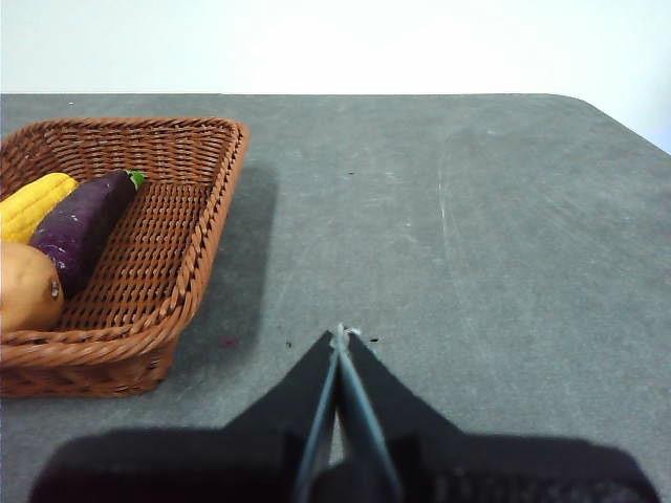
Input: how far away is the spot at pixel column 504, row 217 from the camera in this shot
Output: 41.9 cm from the camera.
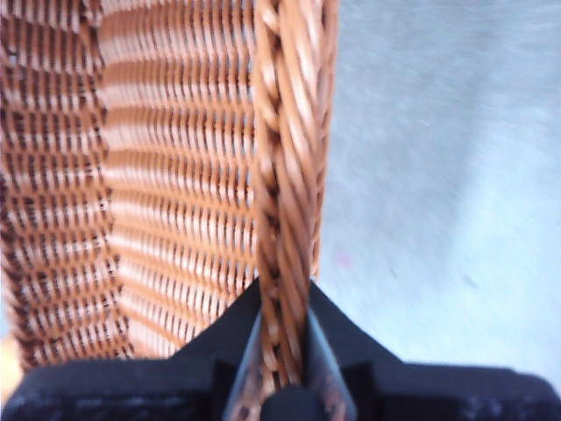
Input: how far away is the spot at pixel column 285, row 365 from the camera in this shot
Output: 10.9 cm from the camera.
